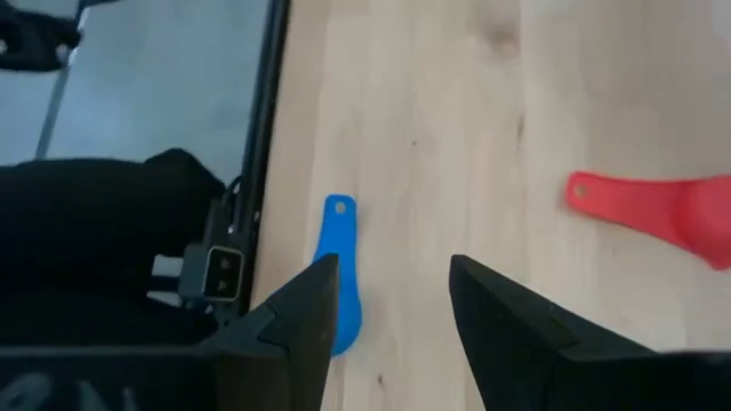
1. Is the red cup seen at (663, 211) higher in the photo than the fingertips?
yes
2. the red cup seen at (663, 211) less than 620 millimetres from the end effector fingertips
yes
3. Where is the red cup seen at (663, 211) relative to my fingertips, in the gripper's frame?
right by 198 millimetres; down by 40 millimetres; forward by 146 millimetres
